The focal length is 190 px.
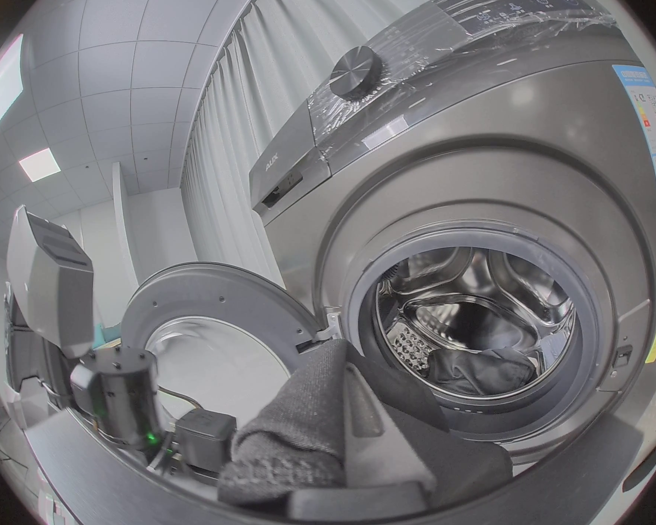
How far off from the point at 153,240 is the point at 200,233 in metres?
1.245

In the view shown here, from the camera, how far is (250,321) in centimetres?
29.4

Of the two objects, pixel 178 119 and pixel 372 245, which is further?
pixel 178 119

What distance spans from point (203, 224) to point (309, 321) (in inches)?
112.48

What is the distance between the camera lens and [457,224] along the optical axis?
153 millimetres

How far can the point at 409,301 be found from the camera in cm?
53.6

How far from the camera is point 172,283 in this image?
0.274 meters

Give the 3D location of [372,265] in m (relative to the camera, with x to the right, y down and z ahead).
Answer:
(0.053, 0.004, 0.231)

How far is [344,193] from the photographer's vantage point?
224 millimetres

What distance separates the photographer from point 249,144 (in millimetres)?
1190

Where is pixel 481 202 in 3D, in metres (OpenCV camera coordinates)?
(0.132, -0.051, 0.135)

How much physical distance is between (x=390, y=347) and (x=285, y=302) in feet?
0.713

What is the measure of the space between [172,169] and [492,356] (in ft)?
14.663

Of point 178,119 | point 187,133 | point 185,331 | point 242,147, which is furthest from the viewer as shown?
point 187,133

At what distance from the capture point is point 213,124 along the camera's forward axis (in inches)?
62.12

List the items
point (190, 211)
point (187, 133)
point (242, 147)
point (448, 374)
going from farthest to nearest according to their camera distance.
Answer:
point (190, 211) > point (187, 133) > point (242, 147) > point (448, 374)

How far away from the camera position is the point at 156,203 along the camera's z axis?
2.944m

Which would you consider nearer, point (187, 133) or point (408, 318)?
point (408, 318)

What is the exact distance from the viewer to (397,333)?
0.529 meters

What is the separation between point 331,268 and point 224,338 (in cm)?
21.4

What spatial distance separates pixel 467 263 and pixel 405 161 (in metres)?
0.351

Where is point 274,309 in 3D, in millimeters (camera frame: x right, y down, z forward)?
(-85, 75, 299)

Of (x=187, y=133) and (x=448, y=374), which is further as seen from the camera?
(x=187, y=133)
